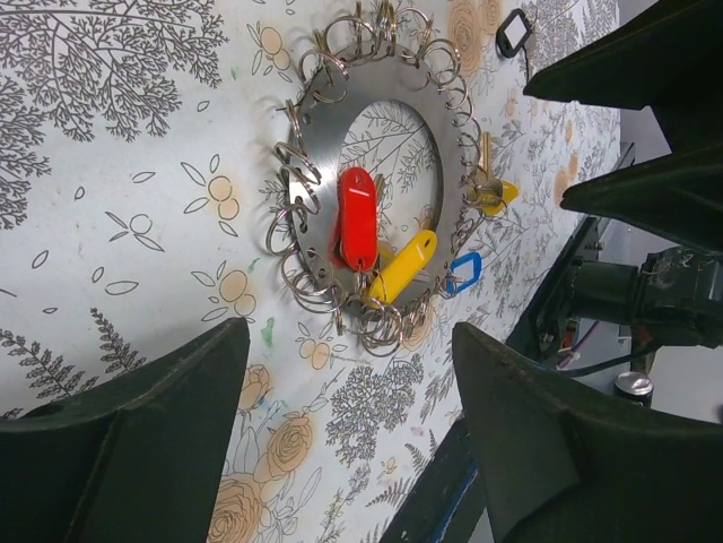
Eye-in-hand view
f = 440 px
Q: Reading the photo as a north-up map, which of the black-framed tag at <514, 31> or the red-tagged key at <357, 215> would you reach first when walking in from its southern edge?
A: the red-tagged key
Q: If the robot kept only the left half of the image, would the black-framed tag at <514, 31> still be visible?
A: no
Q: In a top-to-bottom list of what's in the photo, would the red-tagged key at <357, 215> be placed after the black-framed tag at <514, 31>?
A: yes
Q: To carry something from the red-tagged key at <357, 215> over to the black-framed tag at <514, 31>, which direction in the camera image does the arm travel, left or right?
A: right
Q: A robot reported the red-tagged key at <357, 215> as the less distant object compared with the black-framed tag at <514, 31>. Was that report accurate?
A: yes
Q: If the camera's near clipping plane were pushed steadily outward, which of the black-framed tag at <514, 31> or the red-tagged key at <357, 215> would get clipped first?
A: the red-tagged key
